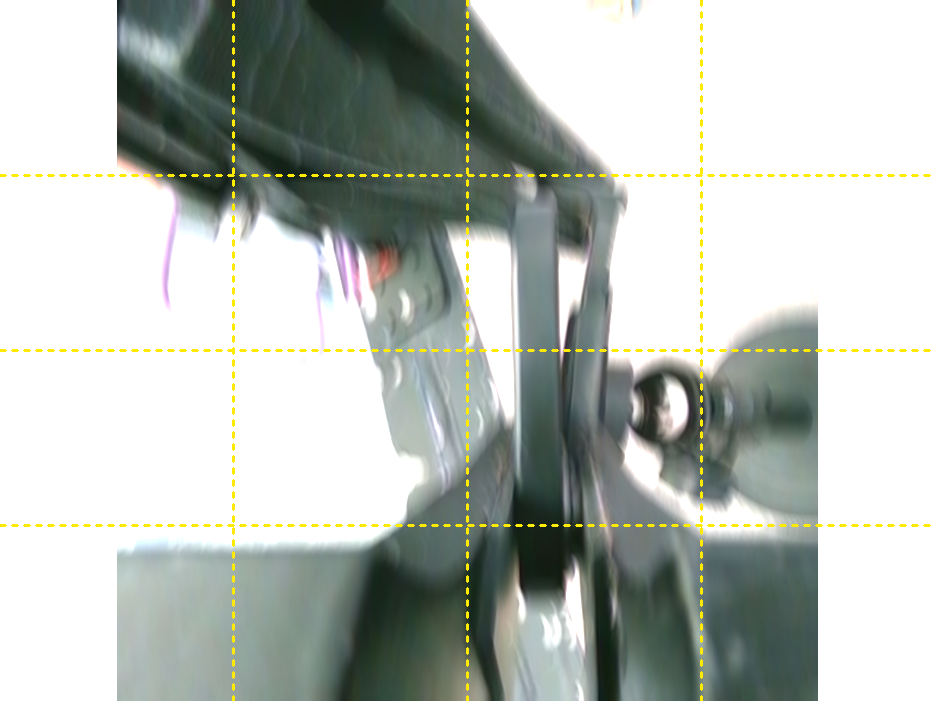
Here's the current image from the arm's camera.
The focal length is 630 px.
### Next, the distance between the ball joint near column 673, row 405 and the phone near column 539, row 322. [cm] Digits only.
11.9

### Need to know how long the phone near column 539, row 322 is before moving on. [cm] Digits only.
6.6

